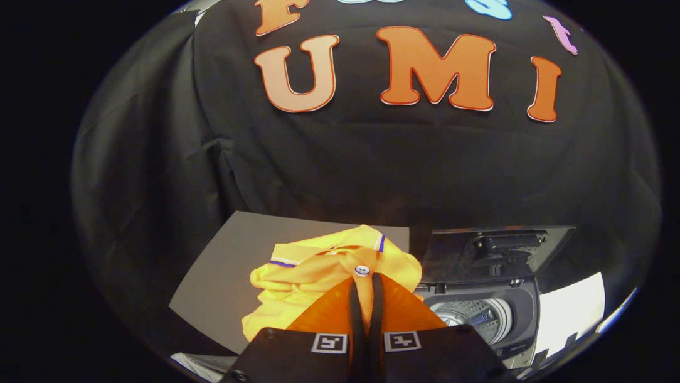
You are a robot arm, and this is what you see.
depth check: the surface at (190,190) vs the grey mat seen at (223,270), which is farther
The surface at (190,190).
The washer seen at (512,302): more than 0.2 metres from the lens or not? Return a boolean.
True
